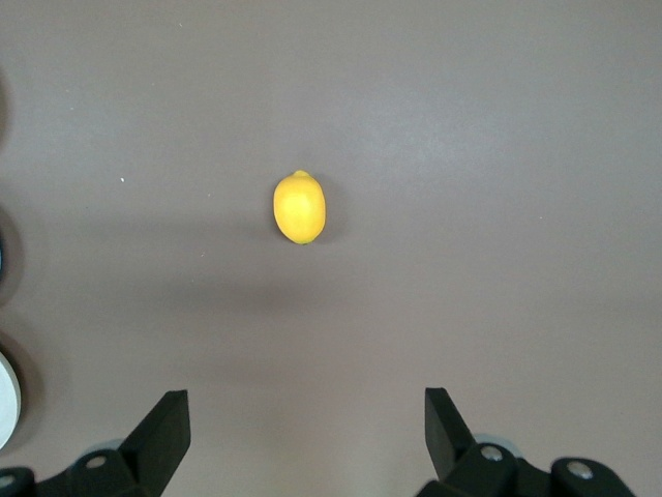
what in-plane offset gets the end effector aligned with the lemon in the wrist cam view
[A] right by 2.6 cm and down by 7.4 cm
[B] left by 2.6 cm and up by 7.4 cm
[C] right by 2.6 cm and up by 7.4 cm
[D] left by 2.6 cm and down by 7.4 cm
B
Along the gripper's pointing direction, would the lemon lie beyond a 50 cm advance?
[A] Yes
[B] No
B
